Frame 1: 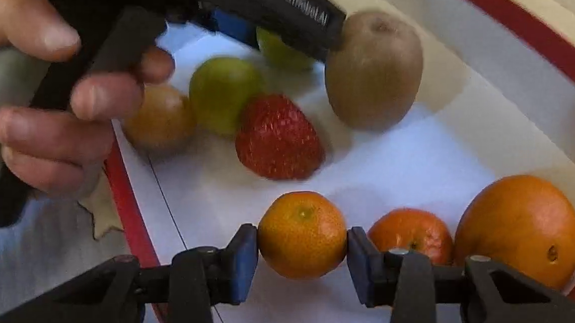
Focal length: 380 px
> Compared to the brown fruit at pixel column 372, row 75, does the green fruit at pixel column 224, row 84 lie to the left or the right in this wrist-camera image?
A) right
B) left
B
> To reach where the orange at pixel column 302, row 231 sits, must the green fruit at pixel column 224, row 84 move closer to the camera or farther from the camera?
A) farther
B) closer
B
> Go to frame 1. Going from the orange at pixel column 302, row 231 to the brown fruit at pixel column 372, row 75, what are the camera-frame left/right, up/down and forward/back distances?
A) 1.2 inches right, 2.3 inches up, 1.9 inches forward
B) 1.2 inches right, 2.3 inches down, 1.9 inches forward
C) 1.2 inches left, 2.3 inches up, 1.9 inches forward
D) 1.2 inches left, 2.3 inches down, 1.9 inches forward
A
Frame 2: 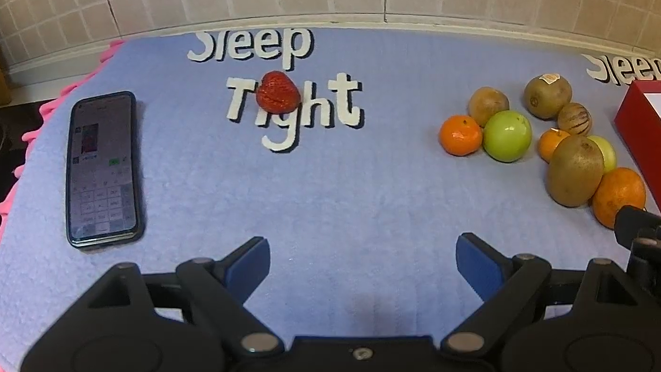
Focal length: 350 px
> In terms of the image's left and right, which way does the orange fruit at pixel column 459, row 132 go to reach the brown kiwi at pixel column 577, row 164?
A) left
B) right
B
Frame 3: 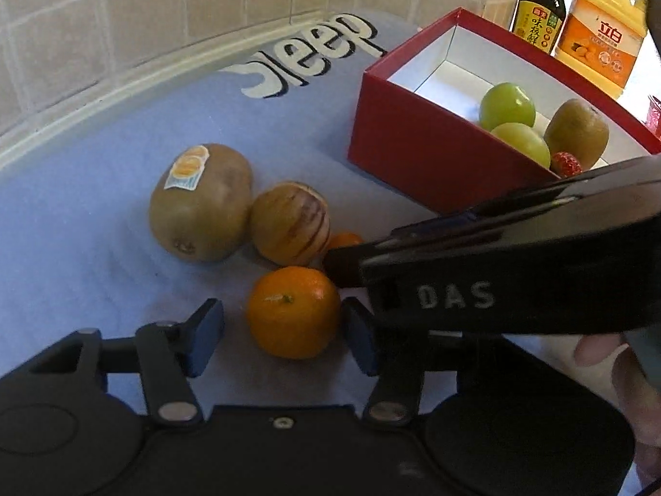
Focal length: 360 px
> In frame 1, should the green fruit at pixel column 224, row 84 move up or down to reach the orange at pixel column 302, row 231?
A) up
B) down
B
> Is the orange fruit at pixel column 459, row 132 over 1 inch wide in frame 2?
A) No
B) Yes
B
